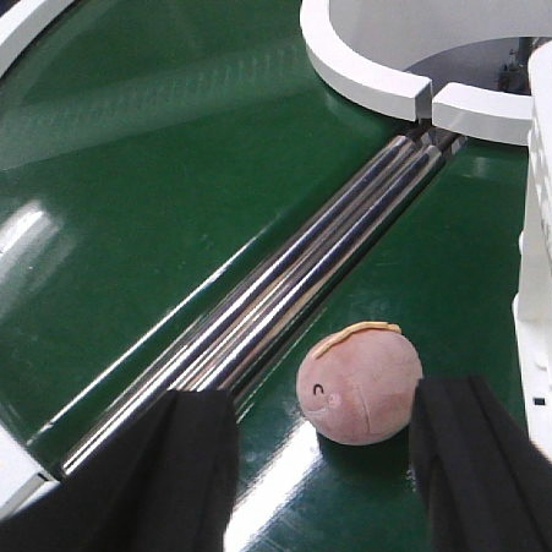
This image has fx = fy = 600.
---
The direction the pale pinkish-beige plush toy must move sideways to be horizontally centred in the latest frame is left.
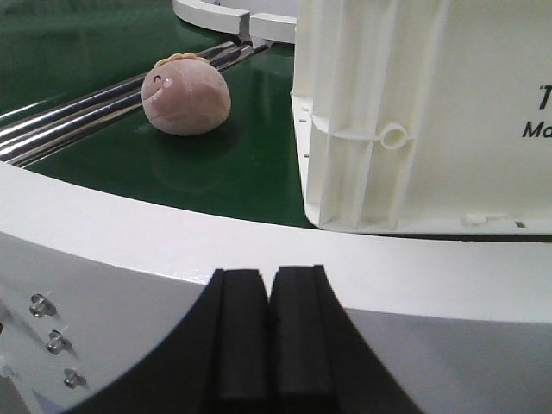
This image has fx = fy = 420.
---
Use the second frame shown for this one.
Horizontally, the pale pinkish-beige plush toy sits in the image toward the left.
